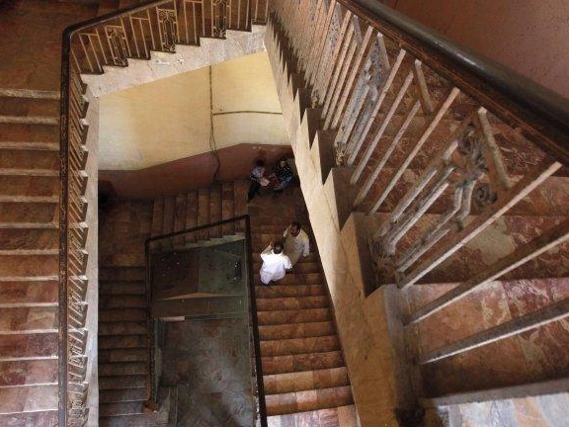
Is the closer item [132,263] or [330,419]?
[330,419]

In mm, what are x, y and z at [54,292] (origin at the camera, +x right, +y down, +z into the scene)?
(-2436, 836, 4269)

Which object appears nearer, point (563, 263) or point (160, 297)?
point (563, 263)

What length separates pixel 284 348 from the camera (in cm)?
558

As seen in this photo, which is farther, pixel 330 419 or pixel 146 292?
pixel 146 292

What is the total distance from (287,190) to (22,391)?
17.5 ft

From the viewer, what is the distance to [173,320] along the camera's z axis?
782 cm

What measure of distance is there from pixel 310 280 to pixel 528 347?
17.0 ft

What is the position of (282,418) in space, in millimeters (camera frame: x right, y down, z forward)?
(-23, 2581, 4892)

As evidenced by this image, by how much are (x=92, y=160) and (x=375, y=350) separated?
4500 millimetres

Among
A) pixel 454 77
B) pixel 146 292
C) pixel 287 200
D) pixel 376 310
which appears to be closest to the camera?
pixel 454 77

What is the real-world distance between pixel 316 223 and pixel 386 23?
152 cm

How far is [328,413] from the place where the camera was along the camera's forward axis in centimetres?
505

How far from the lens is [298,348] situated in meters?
5.64

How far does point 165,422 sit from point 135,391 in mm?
699

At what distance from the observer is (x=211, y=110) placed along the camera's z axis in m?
7.03

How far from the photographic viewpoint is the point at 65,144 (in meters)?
3.68

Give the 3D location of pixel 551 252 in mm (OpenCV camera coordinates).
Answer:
(1341, 195, 1873)

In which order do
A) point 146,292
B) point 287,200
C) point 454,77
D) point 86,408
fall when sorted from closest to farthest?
point 454,77 < point 86,408 < point 146,292 < point 287,200

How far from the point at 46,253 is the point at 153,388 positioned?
10.2ft

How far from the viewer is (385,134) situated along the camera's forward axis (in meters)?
2.53

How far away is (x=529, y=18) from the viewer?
285cm

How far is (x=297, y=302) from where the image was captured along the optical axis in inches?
242
